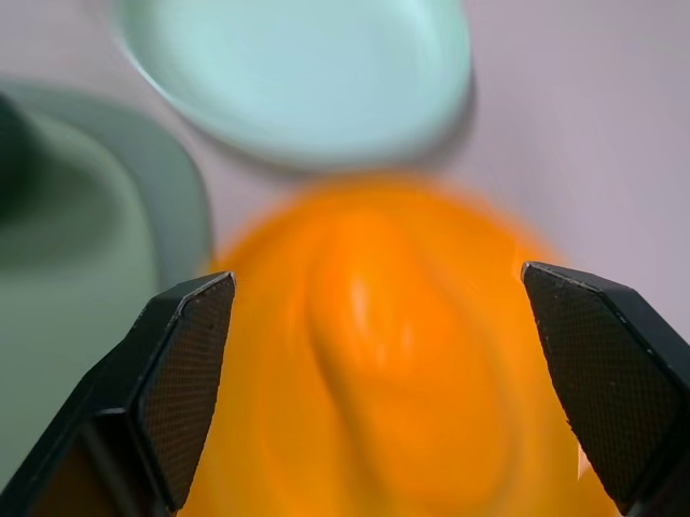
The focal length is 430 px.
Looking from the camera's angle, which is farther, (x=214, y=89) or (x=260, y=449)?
(x=214, y=89)

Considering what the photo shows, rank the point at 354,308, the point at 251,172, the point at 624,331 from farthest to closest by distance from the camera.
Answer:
the point at 251,172, the point at 354,308, the point at 624,331

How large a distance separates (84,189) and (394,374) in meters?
0.15

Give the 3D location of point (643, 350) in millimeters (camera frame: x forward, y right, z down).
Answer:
(64, 46, 14)

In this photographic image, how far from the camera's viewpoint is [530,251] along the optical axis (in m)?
0.20

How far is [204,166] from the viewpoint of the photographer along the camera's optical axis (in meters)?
0.20

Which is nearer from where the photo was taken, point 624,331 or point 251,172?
point 624,331

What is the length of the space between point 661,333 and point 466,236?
13.6 centimetres

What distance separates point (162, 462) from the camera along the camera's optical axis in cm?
6.3

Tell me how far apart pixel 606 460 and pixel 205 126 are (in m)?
0.20

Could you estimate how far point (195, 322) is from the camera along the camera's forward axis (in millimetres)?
76

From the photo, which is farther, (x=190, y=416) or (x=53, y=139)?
(x=53, y=139)

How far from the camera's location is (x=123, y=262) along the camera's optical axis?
0.17m

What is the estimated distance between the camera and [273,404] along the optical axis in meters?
0.16

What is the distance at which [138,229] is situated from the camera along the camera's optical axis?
17.8cm

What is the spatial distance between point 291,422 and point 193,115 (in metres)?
0.14

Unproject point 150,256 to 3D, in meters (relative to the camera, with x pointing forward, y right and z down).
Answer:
(0.175, -0.078, 0.000)

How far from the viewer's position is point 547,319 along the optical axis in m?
0.09

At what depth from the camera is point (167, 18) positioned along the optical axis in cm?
22.5

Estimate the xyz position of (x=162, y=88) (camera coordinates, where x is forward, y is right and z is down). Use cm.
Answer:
(20.2, -8.5, -8.1)

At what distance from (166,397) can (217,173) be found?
149 mm

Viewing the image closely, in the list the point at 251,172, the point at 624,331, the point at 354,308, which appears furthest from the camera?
the point at 251,172

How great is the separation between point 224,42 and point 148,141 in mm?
77
